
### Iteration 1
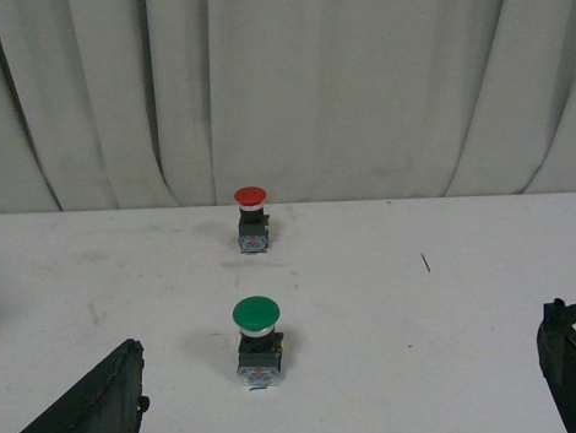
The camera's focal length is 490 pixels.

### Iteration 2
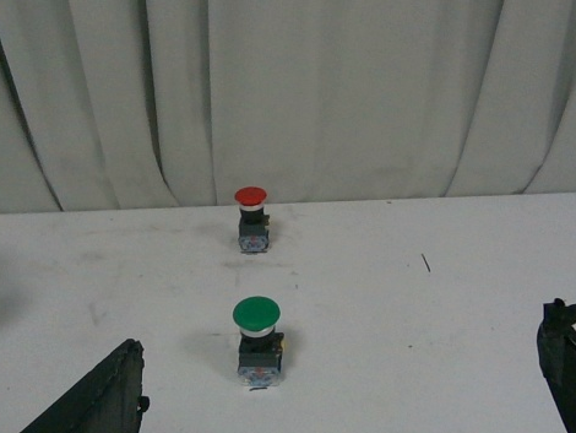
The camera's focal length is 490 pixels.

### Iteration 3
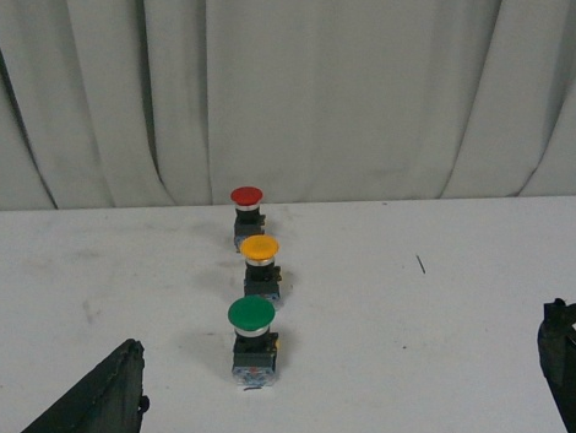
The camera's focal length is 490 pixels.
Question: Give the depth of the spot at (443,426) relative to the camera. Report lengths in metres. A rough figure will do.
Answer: Depth: 0.39 metres.

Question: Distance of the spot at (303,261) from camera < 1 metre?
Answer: yes

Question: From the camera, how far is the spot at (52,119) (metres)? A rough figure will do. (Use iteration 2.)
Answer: Somewhere near 0.62 metres.

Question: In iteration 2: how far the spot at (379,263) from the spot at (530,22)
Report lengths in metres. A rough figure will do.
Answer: Just about 0.33 metres.

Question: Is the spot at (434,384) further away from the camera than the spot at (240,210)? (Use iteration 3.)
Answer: no

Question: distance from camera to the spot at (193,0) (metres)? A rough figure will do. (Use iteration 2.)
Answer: 0.55 metres.

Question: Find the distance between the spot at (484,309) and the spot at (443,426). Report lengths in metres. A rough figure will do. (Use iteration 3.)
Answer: Looks like 0.16 metres.

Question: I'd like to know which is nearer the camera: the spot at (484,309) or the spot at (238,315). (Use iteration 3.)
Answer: That would be the spot at (238,315).

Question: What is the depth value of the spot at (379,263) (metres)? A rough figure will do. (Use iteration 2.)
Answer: Depth: 0.58 metres.

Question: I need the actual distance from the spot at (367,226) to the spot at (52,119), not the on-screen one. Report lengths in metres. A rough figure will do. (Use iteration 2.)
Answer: Roughly 0.43 metres.

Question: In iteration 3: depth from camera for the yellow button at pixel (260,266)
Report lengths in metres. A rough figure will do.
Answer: Close to 0.49 metres.

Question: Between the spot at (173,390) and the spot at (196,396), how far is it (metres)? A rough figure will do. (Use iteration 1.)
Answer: I'd say 0.02 metres.

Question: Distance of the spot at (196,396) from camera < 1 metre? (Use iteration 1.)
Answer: yes

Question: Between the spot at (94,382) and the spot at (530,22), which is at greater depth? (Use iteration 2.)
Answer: The spot at (530,22) is further away.

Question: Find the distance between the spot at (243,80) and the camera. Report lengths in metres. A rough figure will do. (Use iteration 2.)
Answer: Somewhere near 0.60 metres.

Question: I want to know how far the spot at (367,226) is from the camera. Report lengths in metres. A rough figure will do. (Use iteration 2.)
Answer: I'd say 0.66 metres.

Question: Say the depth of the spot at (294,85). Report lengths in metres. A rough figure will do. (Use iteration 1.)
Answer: Maybe 0.61 metres.

